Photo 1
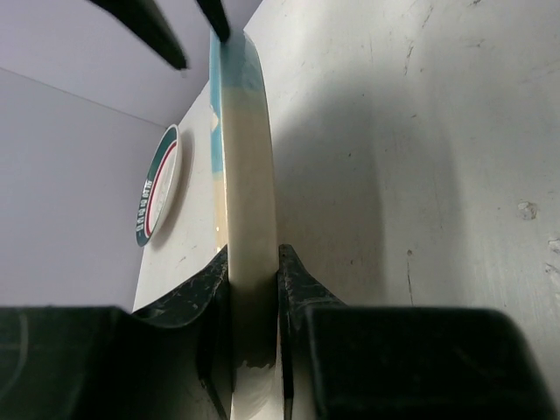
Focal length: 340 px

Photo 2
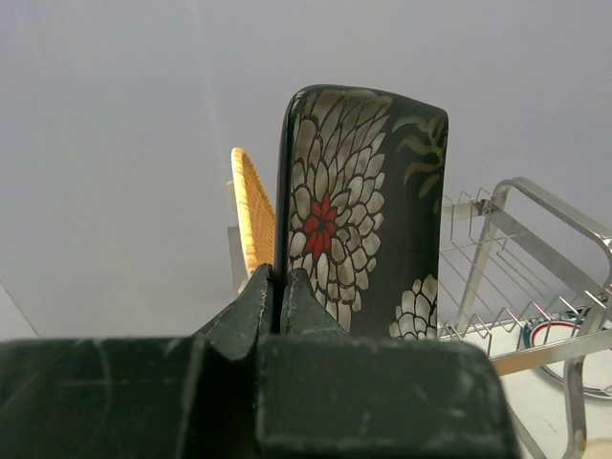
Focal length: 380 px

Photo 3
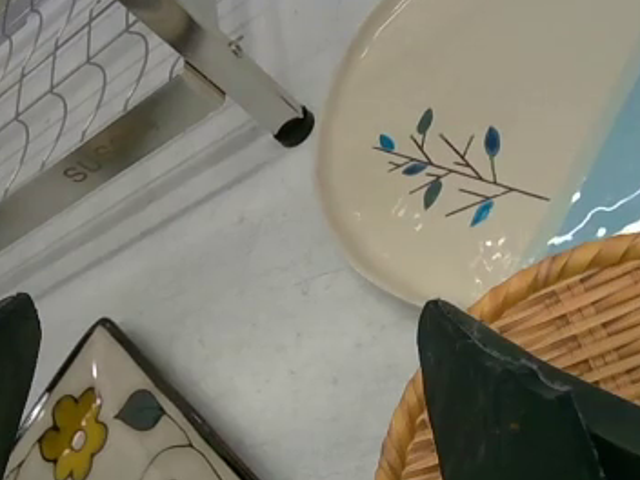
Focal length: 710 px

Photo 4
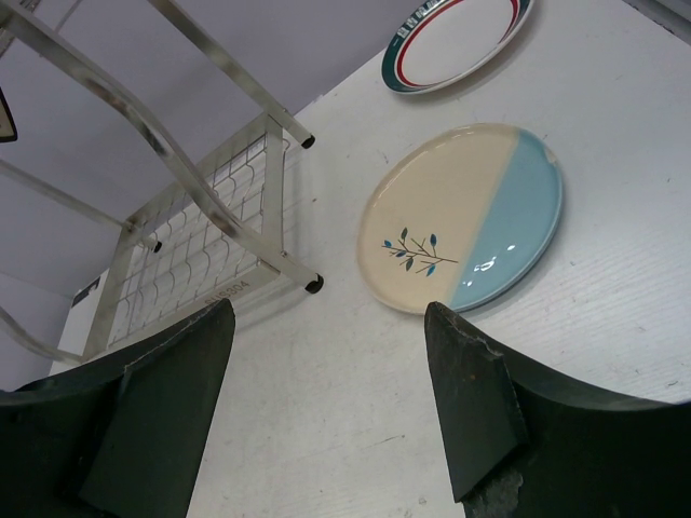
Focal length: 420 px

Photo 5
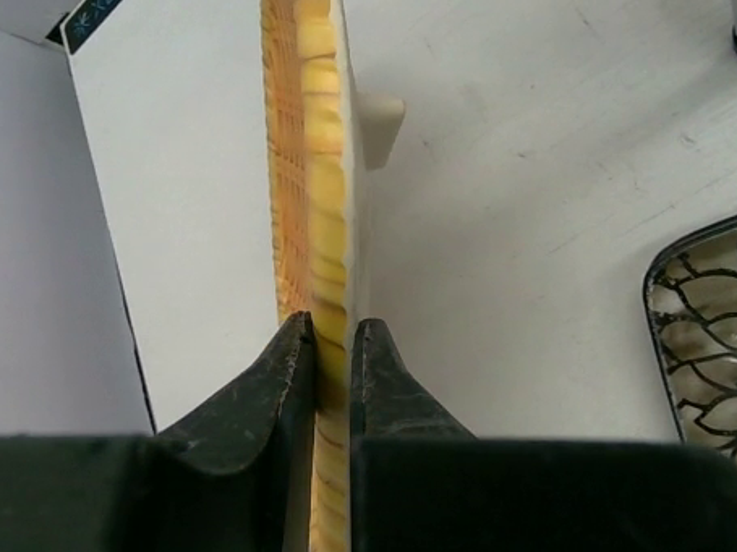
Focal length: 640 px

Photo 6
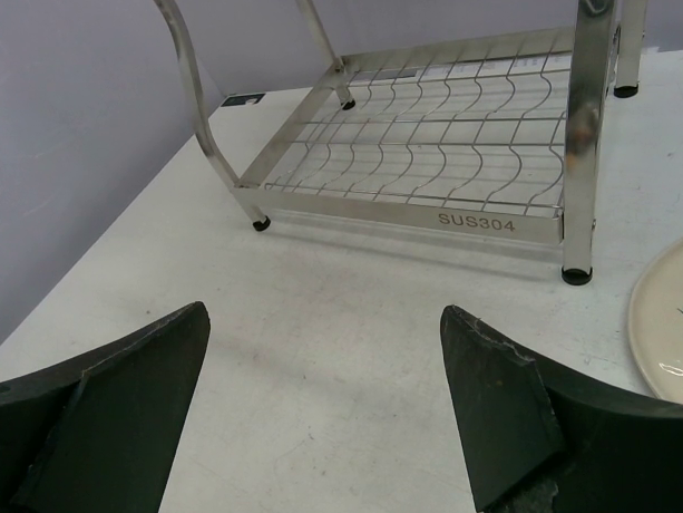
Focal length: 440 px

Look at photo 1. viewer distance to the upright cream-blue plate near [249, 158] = 10.4 centimetres.
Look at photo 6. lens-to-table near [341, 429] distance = 35.8 centimetres.
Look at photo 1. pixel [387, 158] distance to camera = 17.5 centimetres.
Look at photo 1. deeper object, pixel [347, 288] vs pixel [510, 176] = Pixel [347, 288].
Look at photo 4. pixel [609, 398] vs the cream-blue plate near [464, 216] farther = The cream-blue plate near [464, 216].
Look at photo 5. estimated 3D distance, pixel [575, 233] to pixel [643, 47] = 8.0 centimetres.
